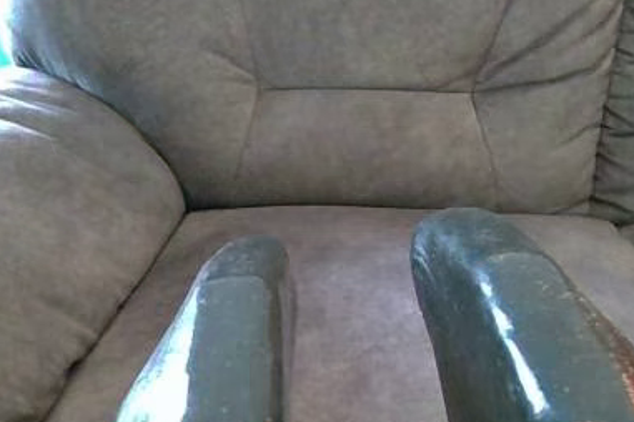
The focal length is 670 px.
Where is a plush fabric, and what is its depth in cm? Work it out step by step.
Location: (343, 53)
Endpoints: (15, 51), (611, 51)
Size in the image = 611 - 15 = 596 px
Real size ≈ 63.0 cm
Distance from the camera = focal length · real size / size in the image = 670 · 63.0 / 596 = 70.8 cm
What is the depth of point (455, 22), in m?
0.67
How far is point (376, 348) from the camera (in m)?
0.47
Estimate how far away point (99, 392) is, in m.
0.46
